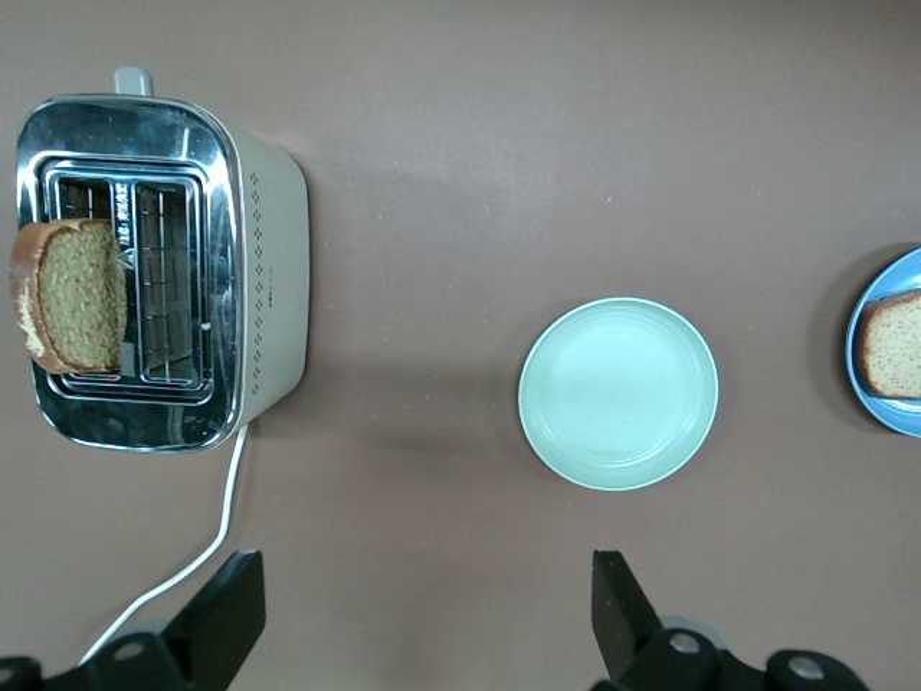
The approach depth from the fingertips to the bread slice @ 65,272 is about 204 mm.
From the fingertips, the distance to the toaster @ 203,202 comes to 313 mm.
Aligning the claw with the bread slice @ 65,272 in the gripper frame takes 250 mm left and 96 mm up.
The gripper's remaining advance to be level with the blue plate @ 619,392 is 408 mm.
In the left-right direction, the blue plate @ 619,392 is displaced from the claw by 168 mm right.
